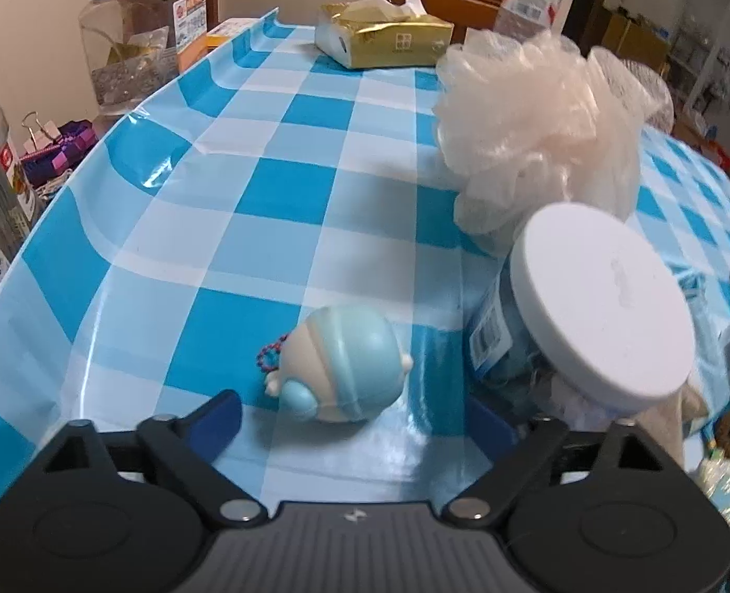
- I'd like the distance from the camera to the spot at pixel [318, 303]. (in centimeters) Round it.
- Looks like 19 cm.
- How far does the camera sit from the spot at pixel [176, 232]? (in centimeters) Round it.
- It's about 20 cm away.
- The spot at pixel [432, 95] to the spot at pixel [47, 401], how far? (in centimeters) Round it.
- 39 cm or so.
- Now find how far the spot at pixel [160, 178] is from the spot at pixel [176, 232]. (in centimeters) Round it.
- Roughly 5 cm.
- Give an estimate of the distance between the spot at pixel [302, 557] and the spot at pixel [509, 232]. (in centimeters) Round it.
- Around 19 cm, point to point.
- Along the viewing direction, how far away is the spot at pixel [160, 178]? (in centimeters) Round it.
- 22 cm or so.
